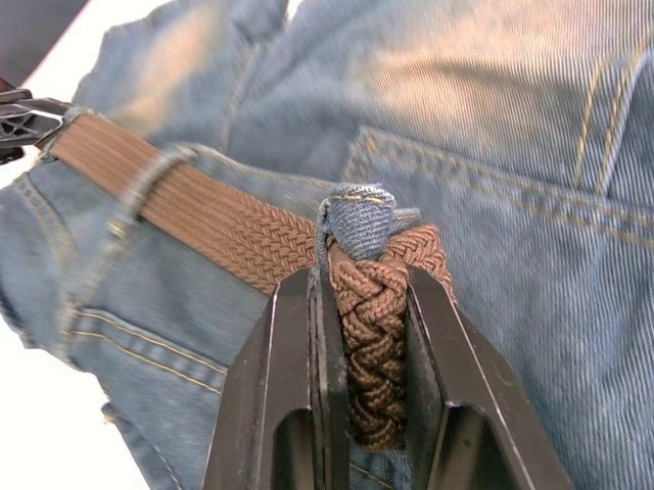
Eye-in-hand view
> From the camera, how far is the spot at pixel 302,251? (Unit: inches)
Around 4.8in
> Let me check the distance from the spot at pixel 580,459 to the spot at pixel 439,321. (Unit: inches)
Around 2.0in
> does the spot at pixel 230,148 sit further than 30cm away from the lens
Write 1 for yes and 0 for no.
0
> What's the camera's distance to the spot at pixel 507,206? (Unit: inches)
Around 4.3in
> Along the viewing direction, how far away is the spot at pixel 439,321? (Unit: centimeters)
Around 6.8cm
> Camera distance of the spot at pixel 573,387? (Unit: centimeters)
Around 8.8cm
